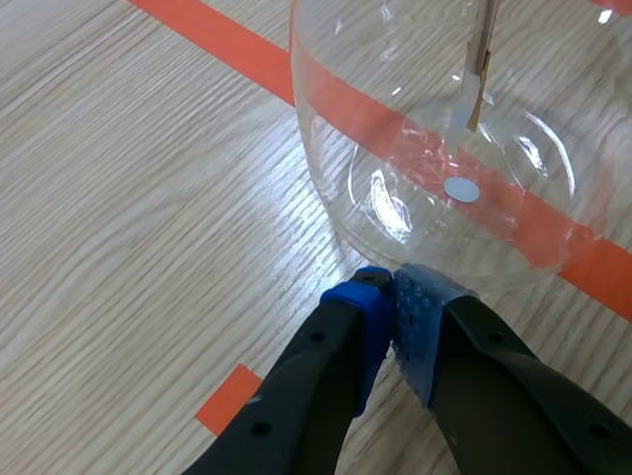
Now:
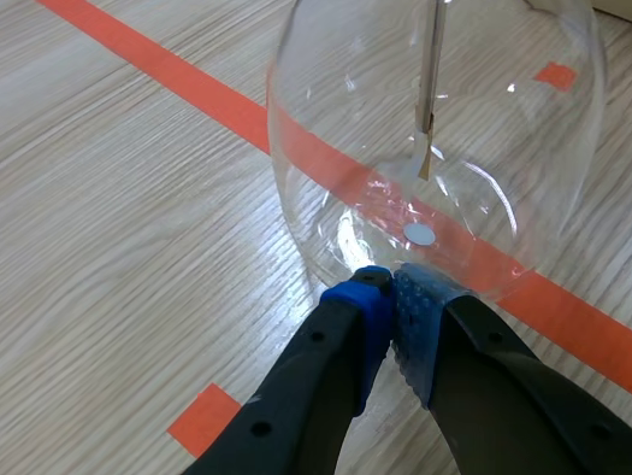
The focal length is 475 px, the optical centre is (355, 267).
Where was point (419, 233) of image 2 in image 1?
[461, 188]
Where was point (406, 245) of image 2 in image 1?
[447, 202]
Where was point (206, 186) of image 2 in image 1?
[219, 140]
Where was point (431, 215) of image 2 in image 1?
[474, 167]
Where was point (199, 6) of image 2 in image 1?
out of view
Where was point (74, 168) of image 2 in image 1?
[71, 123]
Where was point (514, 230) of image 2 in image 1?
[571, 184]
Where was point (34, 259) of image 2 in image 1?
[38, 229]
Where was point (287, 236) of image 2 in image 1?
[312, 196]
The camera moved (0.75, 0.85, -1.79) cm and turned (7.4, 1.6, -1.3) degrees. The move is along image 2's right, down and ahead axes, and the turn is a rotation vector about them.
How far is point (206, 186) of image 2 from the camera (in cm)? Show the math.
In image 1: (219, 140)
Lens distortion: small
With the camera's turn undone = (219, 140) rotated by (-7.4, -1.6, 1.3) degrees = (210, 200)
Disparity in y = 200 - 186 = 14 px
Pixels from centre = 200 - 267 = -67 px
Depth = (focal length * move down - pixels from centre * move ahead) / disparity = (475 * 0.85 - (-67) * (-1.79)) / 14 = (403.75 - 119.93) / 14 = 283.82 / 14 = 20.3 cm
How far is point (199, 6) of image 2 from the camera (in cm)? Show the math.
In image 1: out of view, so can't triangulate
Estimated depth ~ 28.2 cm
